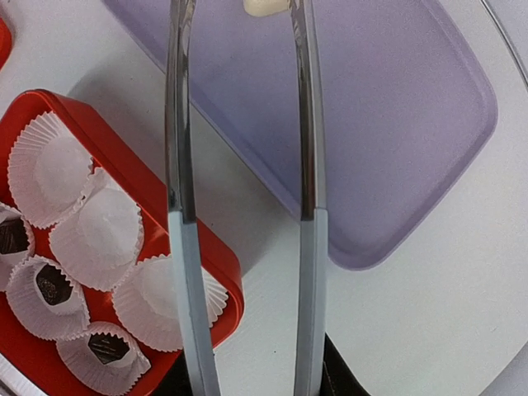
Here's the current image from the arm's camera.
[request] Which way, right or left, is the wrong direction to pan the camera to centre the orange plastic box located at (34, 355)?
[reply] right
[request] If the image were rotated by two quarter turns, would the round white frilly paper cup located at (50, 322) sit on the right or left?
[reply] right
